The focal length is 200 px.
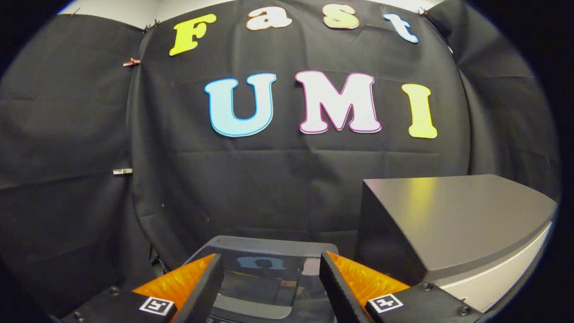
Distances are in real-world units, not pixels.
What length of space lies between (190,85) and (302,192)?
0.77 m

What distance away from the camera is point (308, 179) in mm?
806

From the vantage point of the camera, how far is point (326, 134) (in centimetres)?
80.0

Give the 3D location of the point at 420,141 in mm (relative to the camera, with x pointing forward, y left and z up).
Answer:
(770, -612, 119)

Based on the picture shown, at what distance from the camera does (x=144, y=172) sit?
0.82 m

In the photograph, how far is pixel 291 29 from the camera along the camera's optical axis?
0.79 metres

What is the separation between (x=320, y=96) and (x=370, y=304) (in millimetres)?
838

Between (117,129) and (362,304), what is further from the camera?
(117,129)

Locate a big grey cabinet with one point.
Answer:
(457,217)

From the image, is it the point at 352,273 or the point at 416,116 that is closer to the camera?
the point at 352,273

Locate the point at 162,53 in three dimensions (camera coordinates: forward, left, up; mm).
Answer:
(819, 683, 733)

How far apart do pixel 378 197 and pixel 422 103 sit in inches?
32.03

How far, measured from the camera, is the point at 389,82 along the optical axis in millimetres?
778

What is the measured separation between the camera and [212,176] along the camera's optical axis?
819mm

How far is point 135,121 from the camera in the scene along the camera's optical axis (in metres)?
0.81

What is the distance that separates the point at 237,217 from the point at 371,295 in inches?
32.12

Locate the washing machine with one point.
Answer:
(267, 315)

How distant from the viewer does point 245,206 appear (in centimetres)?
81.9

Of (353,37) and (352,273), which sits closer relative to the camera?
(352,273)
